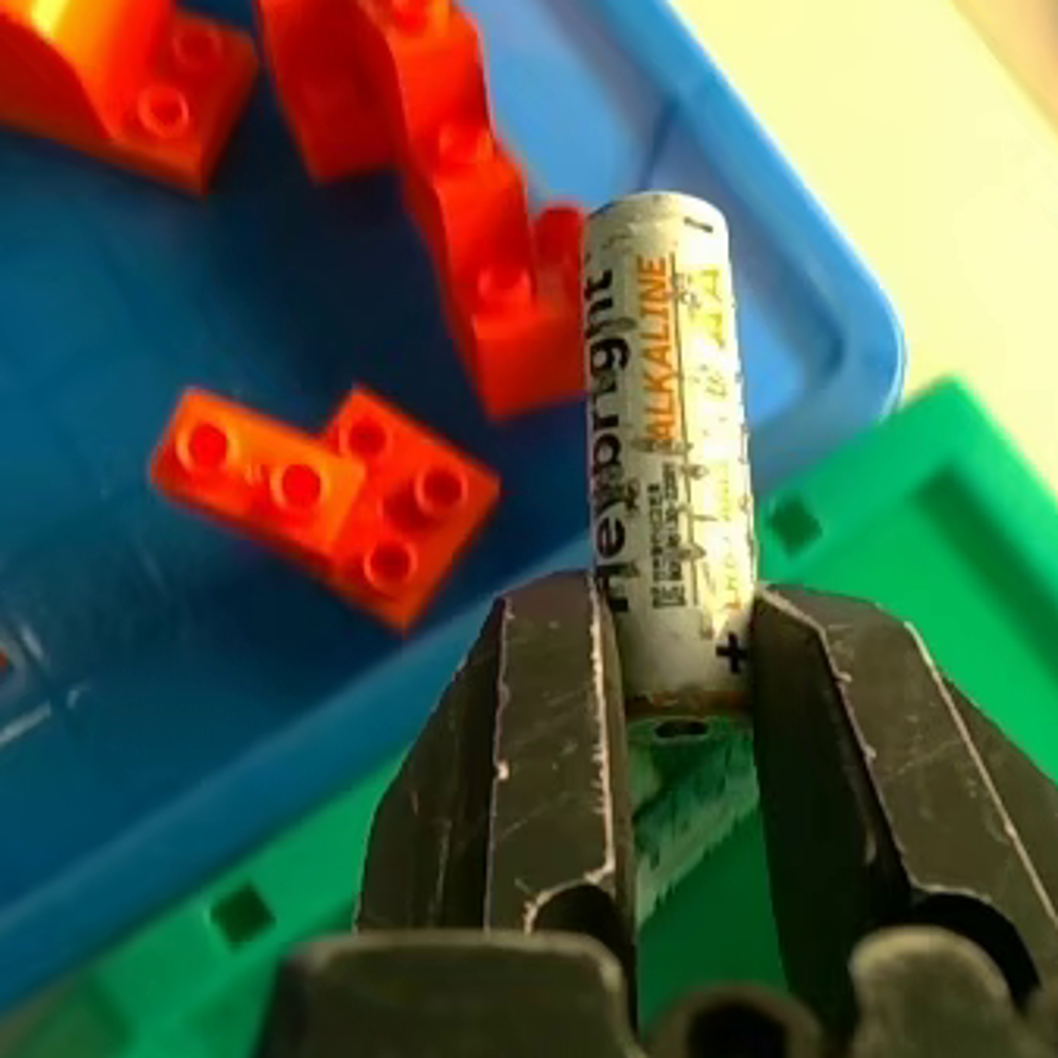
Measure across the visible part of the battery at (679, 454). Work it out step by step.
Physical size ≈ 1.5 cm
Endpoints: (593, 459), (749, 450)
Size in the image = sqrt((749 - 593)^2 + (459 - 450)^2) = 156 px
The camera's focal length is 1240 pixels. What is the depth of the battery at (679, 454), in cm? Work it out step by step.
Depth = focal length * physical size / size in the image = 1240 * 1.5 / 156 = 11.9 cm
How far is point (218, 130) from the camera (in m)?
0.227
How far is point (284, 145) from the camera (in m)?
0.235
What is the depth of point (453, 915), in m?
0.065
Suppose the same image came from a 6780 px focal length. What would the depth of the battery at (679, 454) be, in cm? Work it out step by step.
Depth = focal length * physical size / size in the image = 6780 * 1.5 / 156 = 65.2 cm
